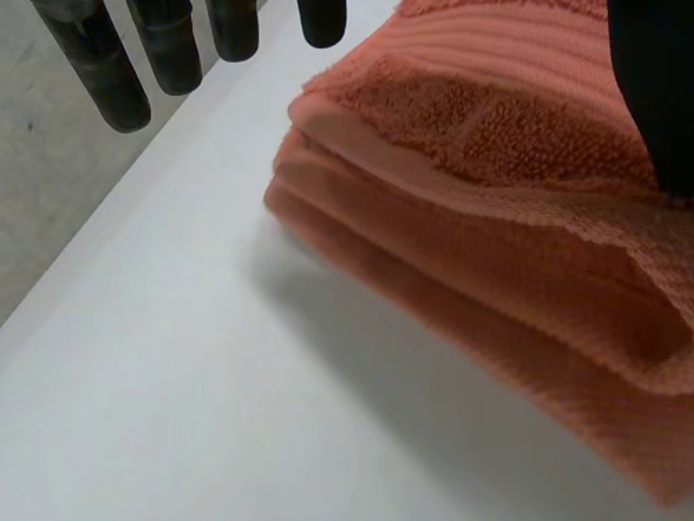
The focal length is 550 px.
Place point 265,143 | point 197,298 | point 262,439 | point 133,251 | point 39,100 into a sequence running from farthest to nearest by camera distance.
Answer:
point 39,100 > point 133,251 > point 265,143 > point 197,298 > point 262,439

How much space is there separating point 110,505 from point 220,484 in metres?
0.06

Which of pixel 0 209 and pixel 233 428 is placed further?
pixel 0 209

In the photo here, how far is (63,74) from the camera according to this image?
54.1cm

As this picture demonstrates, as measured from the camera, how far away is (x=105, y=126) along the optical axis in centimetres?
57.4

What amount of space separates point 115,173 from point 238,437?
19.35 inches

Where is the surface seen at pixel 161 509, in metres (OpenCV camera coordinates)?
(-0.062, 0.083, 0.180)

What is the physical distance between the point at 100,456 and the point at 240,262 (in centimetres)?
10.2

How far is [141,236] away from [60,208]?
25.1 cm

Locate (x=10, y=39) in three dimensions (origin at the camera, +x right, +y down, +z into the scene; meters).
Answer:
(-0.325, -0.214, 0.512)

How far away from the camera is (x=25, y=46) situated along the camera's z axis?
20.46 inches

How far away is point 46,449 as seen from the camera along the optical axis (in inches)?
10.75

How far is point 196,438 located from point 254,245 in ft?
0.30

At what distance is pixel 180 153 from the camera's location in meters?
0.46

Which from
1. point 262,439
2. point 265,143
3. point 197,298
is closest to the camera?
point 262,439

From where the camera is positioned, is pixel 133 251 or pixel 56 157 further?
pixel 56 157

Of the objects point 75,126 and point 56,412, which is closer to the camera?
point 56,412

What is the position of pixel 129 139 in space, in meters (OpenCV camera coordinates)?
(-0.238, -0.133, 0.587)

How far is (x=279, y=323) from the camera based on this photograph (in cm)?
20.0

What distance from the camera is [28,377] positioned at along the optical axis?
37.3 cm

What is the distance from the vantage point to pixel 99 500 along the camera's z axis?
0.21 meters

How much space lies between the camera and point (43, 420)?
302mm

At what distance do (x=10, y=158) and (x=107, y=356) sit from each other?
1.185 ft
